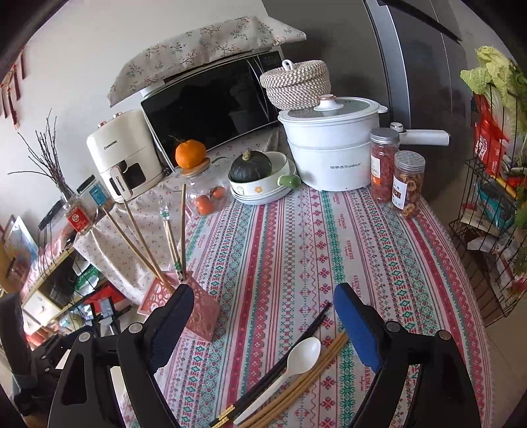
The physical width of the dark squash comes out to 9.8 cm.
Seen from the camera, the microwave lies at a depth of 50.9 cm.
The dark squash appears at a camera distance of 43.8 cm.
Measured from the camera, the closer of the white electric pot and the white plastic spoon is the white plastic spoon.
